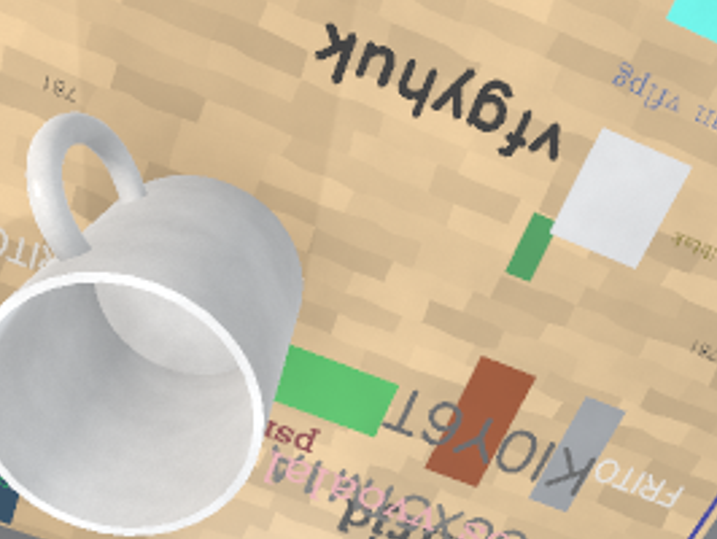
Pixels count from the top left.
the mug at (128,362)–the spot at pixel (1,489) distance: 10 cm
the mug at (128,362) distance to camera: 37 cm
the spot at pixel (1,489) vs the spot at pixel (160,416) depth delta: 6 cm
camera range to the spot at pixel (564,343): 37 cm
3D dist the spot at pixel (564,343) to the spot at pixel (653,238): 6 cm
the spot at pixel (653,238) z distance from camera: 36 cm
